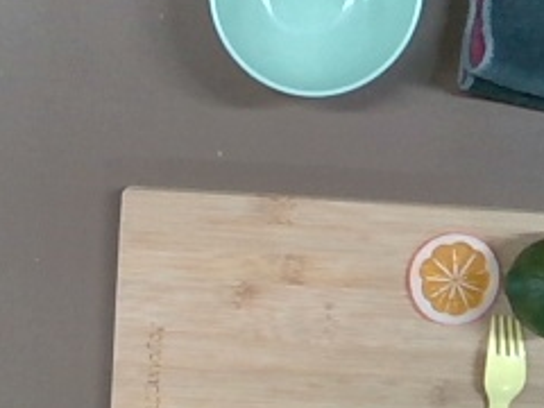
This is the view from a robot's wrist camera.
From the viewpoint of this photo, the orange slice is 54.6 cm away.
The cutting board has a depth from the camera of 56.1 cm.
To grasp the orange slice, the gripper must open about 5.5 cm.
